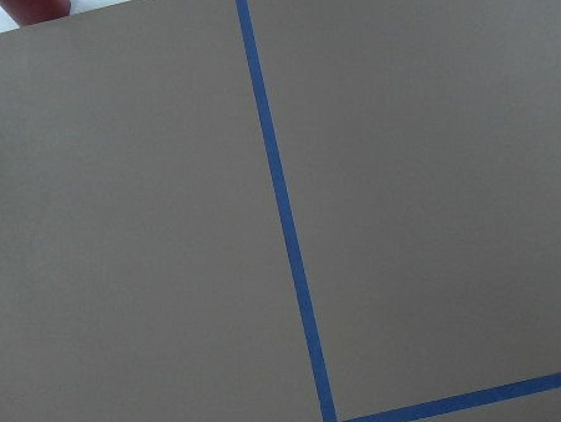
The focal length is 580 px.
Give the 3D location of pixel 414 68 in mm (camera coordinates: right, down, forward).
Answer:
(112, -119, 485)

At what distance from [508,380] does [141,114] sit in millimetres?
359

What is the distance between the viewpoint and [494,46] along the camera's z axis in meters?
0.482

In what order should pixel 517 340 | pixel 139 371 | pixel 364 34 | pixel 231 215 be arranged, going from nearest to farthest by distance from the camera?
pixel 517 340 → pixel 139 371 → pixel 231 215 → pixel 364 34

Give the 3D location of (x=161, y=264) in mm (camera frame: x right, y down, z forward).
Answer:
(-94, 42, 460)

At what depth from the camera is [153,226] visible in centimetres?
47.1

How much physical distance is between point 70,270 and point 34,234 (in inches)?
1.81

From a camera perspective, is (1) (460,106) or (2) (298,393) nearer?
(2) (298,393)

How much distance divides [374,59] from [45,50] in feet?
0.961

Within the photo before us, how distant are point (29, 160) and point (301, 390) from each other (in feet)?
0.975

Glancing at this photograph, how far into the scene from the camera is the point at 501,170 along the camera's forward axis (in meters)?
0.450

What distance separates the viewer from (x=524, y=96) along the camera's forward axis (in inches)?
18.32

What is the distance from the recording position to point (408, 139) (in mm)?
467

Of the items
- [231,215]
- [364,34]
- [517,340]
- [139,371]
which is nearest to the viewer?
[517,340]

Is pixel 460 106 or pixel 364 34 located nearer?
pixel 460 106

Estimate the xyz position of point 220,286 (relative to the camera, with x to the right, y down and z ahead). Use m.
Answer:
(-0.047, 0.058, 0.449)

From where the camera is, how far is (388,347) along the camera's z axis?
1.378ft

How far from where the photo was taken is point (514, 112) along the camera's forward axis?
1.517 feet

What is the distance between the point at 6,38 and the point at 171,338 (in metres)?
0.319

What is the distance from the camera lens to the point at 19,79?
52.7cm

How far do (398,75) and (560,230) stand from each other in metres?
0.179

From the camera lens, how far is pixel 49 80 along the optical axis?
0.523m

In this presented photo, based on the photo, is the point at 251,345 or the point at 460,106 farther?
the point at 460,106
